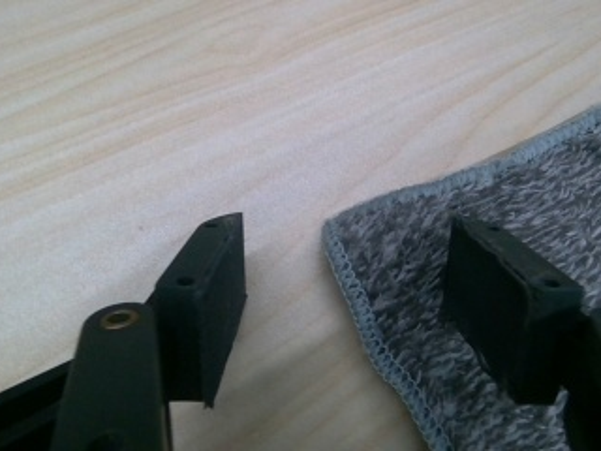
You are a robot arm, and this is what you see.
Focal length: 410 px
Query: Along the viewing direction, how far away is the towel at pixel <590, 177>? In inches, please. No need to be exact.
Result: I'd say 4 inches.
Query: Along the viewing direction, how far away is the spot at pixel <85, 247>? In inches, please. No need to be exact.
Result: I'd say 4 inches.
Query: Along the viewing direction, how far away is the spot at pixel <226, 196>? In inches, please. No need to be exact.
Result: I'd say 5 inches.
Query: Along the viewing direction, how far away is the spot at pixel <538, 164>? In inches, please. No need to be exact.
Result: I'd say 5 inches.
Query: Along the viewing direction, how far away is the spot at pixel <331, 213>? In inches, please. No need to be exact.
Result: I'd say 5 inches.
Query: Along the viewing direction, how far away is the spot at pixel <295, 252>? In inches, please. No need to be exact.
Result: I'd say 5 inches.
